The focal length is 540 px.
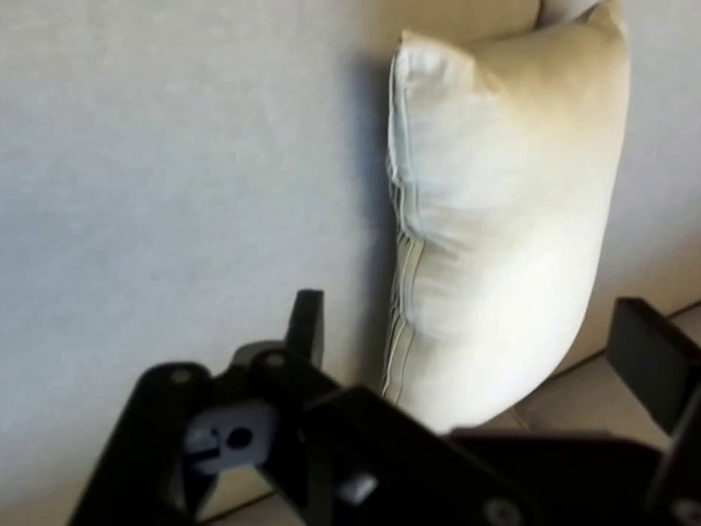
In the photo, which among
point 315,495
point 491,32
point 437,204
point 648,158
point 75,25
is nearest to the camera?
point 315,495

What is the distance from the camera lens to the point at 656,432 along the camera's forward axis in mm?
720

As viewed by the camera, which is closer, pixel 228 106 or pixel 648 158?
pixel 228 106

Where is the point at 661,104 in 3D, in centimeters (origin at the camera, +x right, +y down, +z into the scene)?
(39.2, -19.9, 67.0)

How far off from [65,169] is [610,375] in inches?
30.45

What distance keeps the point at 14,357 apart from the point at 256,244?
0.203 m

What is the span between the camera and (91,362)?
0.438 meters

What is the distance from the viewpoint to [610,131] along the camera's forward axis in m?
0.456

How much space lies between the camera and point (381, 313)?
568 millimetres

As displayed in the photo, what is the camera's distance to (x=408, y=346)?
50.3cm

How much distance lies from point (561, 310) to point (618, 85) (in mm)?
207

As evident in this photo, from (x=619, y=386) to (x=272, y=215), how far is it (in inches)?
24.10

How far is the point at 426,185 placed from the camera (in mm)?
423

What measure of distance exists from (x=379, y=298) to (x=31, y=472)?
0.342m

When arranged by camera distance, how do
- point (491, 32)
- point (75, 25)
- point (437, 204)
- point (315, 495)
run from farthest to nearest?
point (491, 32) → point (437, 204) → point (75, 25) → point (315, 495)

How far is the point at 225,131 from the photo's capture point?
1.388 ft

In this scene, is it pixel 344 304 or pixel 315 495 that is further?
pixel 344 304

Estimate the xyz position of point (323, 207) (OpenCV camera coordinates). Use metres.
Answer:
(-0.024, -0.051, 0.489)

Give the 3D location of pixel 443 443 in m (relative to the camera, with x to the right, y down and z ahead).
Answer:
(0.015, 0.029, 0.085)

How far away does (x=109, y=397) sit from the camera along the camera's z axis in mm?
457

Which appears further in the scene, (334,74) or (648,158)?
(648,158)

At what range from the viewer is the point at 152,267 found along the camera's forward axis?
0.434 metres

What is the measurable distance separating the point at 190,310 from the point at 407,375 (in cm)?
21.1
